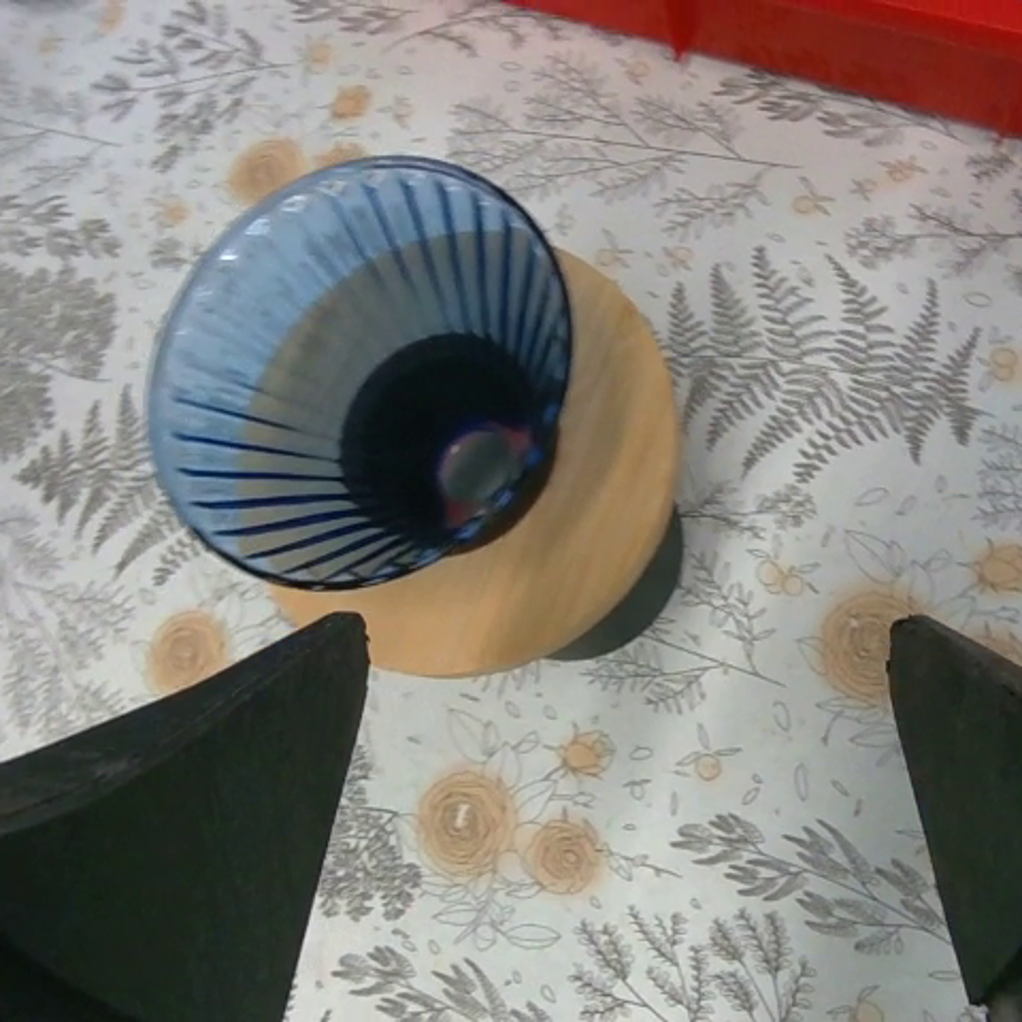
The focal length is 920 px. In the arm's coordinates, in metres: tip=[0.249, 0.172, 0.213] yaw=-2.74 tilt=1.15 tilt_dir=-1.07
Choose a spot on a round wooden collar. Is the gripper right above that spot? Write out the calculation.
Round wooden collar: at (492, 607)
Going straight down, the gripper lands at: (746, 711)
Gap right in the image ≈ -0.048 m
Gap up in the image ≈ 0.017 m
Image right, in the arm's axes = (cos(yaw), sin(yaw)) = (cos(-2.74), sin(-2.74)) = (-0.920, -0.391)
Image up, in the arm's axes = (-sin(yaw), cos(yaw)) = (0.391, -0.920)
Move = gap right × image right + gap up × image up = -0.048 × (-0.920, -0.391) + 0.017 × (0.391, -0.920) = (0.051, 0.003) m
New position = tip + move = (0.249, 0.172) + (0.051, 0.003) = (0.300, 0.175) m
Length of the move = √(0.051² + 0.003²) = 0.051 m
Lined up (within 0.02 m)? 0.051 ≥ 0.02, so no
